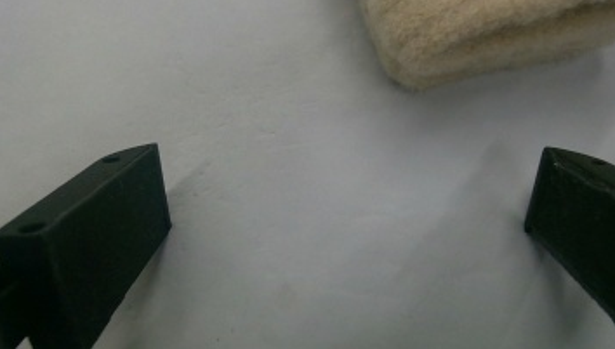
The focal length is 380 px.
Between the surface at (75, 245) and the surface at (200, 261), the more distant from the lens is the surface at (200, 261).
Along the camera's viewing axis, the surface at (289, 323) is 8.8 centimetres out.
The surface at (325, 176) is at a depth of 10.4 centimetres.
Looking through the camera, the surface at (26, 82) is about 11.8 centimetres away.
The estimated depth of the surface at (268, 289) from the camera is 9.2 centimetres.
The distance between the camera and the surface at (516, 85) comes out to 11.5 centimetres.
